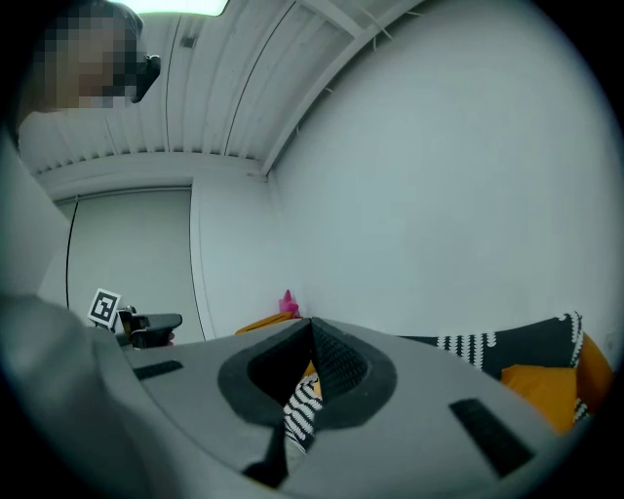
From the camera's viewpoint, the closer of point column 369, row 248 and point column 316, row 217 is point column 369, row 248.
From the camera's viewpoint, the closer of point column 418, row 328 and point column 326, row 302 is point column 418, row 328.
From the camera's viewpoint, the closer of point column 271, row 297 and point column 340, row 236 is point column 340, row 236.
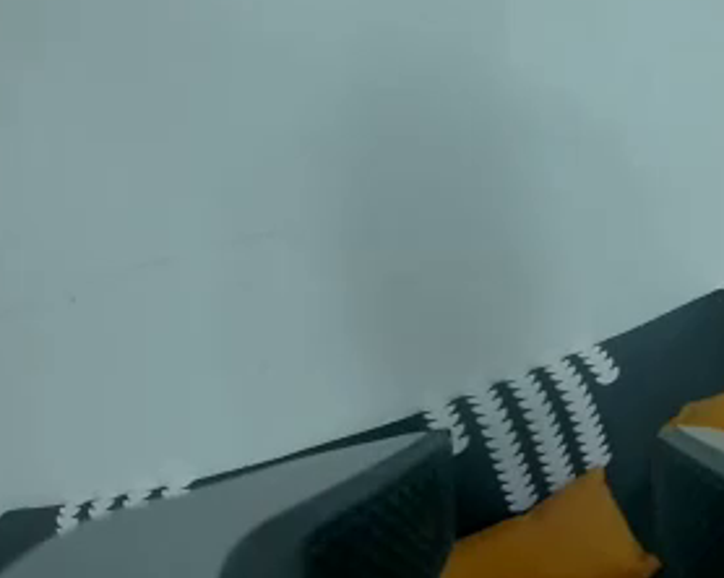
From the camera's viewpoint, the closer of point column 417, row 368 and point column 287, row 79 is point column 287, row 79.
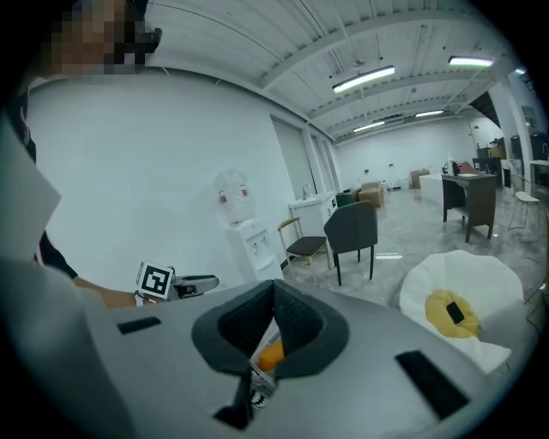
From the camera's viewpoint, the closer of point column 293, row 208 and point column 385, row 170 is point column 293, row 208.
